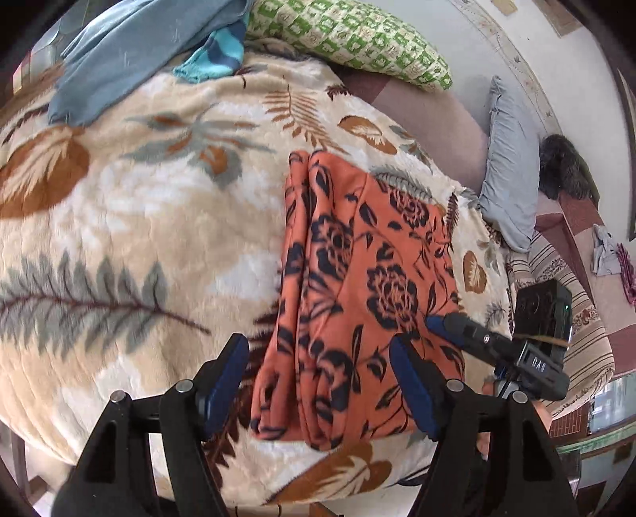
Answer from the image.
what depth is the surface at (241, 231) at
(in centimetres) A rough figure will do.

18 cm

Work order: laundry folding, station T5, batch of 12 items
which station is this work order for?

Station T5

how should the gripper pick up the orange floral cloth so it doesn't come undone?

Grip through all the layers, lift slowly

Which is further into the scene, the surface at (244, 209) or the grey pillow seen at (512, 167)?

the grey pillow seen at (512, 167)

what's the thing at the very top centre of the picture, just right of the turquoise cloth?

A green and white patterned pillow

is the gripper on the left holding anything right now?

No, its jaws are open and nothing is held between them.

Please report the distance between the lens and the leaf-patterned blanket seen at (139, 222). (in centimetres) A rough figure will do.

13 cm

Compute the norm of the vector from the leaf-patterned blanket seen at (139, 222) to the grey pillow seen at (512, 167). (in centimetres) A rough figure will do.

86 cm

